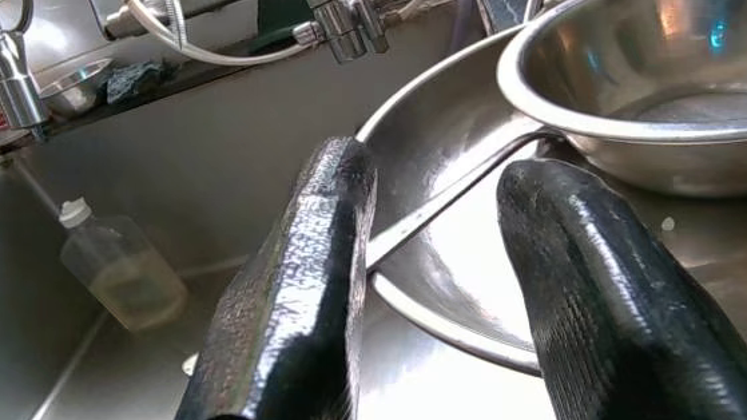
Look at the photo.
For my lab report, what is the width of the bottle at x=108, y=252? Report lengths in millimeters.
around 81 mm
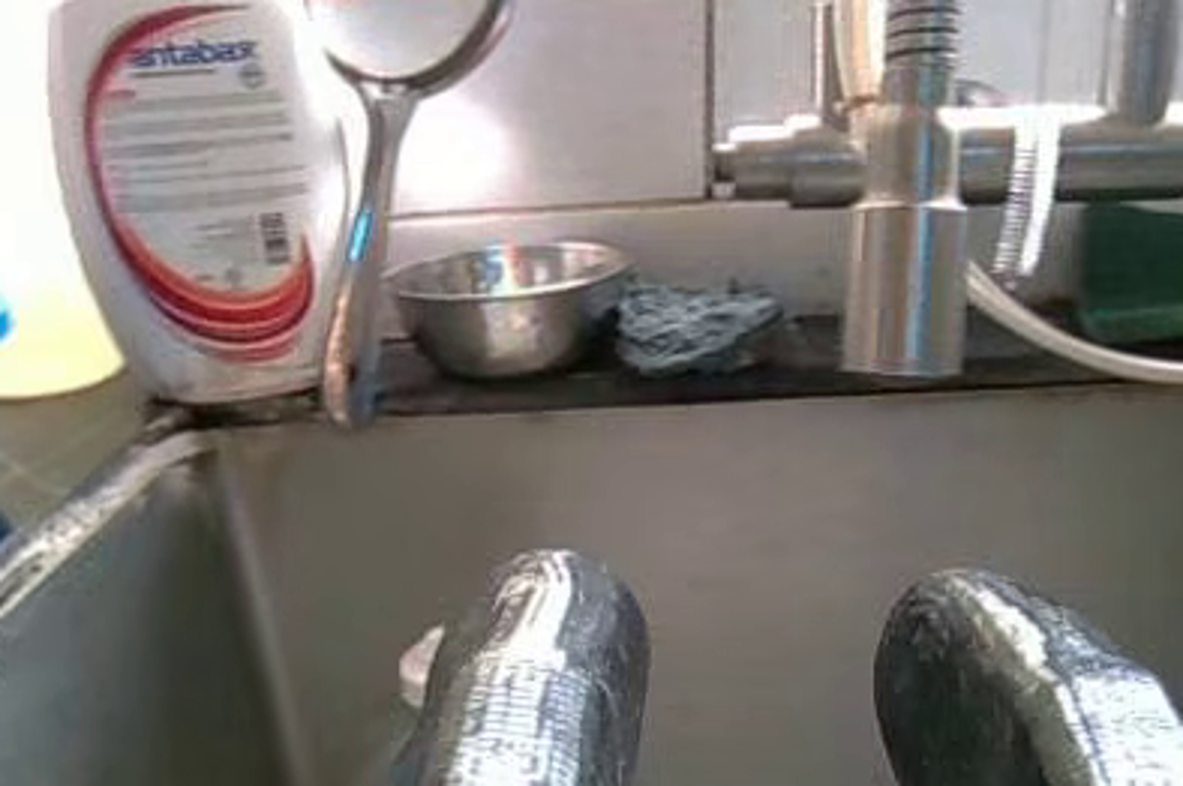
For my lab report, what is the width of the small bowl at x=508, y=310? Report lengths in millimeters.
around 74 mm
